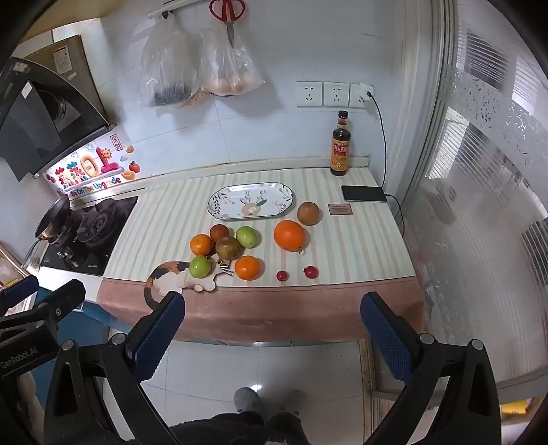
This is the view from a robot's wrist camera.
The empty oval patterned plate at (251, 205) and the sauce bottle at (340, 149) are 0.360 metres apart.
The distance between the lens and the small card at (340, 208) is 0.651 metres.
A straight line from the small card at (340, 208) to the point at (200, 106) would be 0.582 metres long.
